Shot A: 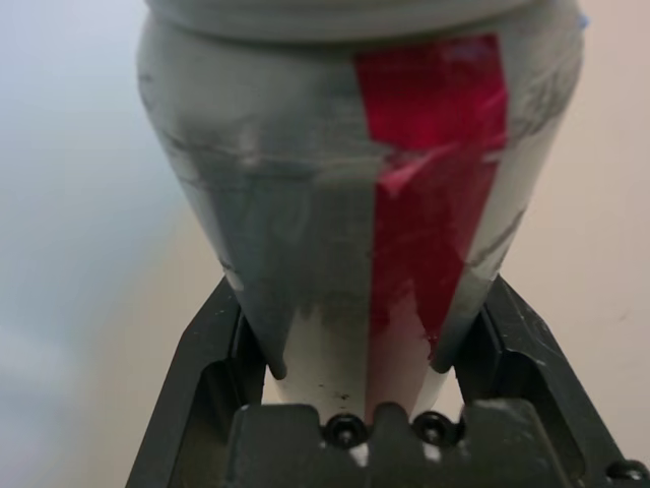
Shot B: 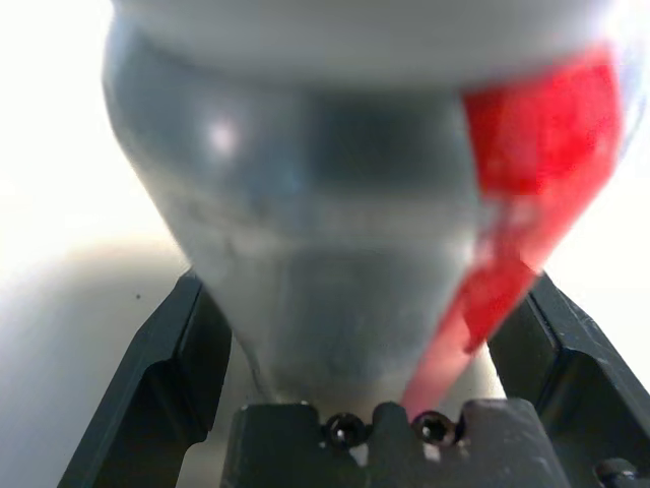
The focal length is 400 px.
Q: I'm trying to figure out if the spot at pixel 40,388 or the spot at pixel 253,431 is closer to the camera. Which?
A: spot at pixel 253,431
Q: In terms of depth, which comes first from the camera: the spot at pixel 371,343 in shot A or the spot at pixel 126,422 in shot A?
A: spot at pixel 371,343 in shot A
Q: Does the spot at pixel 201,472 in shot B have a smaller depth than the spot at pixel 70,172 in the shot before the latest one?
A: Yes
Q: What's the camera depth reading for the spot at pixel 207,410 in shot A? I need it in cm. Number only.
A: 7.8
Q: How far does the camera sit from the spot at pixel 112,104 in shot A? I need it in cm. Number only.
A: 36.6
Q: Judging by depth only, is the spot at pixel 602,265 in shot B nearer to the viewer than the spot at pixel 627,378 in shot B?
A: No
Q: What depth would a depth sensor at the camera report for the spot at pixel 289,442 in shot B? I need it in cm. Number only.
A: 6.2
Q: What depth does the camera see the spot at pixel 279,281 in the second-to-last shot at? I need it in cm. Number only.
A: 6.4
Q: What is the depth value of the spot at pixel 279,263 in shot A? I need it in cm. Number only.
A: 6.1
